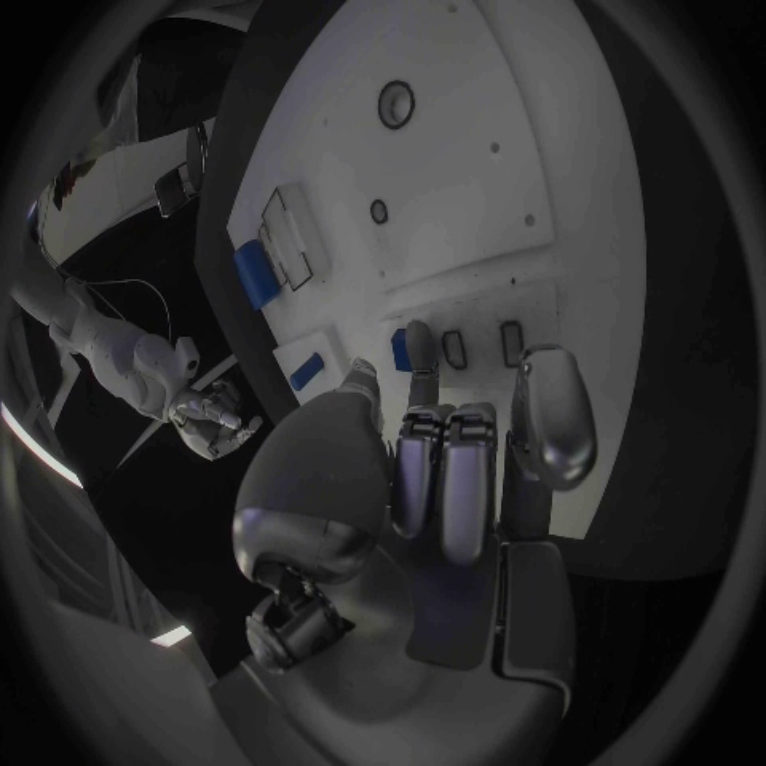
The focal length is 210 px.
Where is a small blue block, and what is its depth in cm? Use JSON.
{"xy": [311, 366], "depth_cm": 21.3}
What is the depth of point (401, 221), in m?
0.11
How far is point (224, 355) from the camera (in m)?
1.09
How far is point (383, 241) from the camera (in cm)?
12.2
